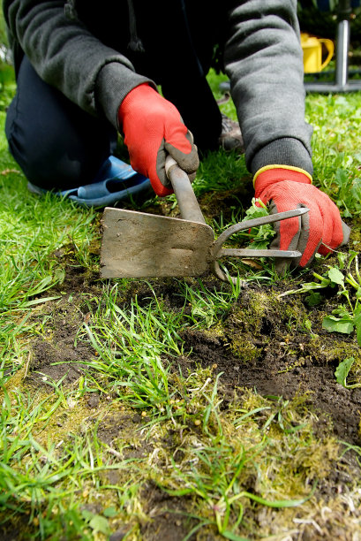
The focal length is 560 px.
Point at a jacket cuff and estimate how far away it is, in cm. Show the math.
Position in the image: (116, 88)
Edge pixels: (103, 111), (127, 68)
Apparent span = sqrt((127 - 103)^2 + (111 - 68)^2) = 49 px
Actual span: about 7.2 cm
Distance = focal length * actual span / apparent span = 560 * 7.2 / 49 = 82.3 cm
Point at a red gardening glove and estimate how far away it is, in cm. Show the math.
Position in the image: (155, 136)
Edge pixels: (135, 87), (172, 190)
Apparent span = sqrt((172 - 135)^2 + (190 - 87)^2) = 109 px
Actual span: about 15.0 cm
Distance = focal length * actual span / apparent span = 560 * 15.0 / 109 = 77.1 cm
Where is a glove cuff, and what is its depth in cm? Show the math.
Position in the image: (279, 176)
Edge pixels: (253, 179), (309, 173)
Apparent span = sqrt((309 - 253)^2 + (179 - 173)^2) = 56 px
Actual span: about 7.6 cm
Distance = focal length * actual span / apparent span = 560 * 7.6 / 56 = 76.0 cm
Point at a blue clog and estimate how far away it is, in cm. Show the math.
Position in the image: (107, 186)
Edge pixels: (30, 191), (149, 180)
Apparent span = sqrt((149 - 30)^2 + (191 - 180)^2) = 120 px
Actual span: about 20.3 cm
Distance = focal length * actual span / apparent span = 560 * 20.3 / 120 = 94.7 cm
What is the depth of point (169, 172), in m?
0.743
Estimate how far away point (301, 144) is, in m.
0.777
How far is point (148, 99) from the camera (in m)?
0.789
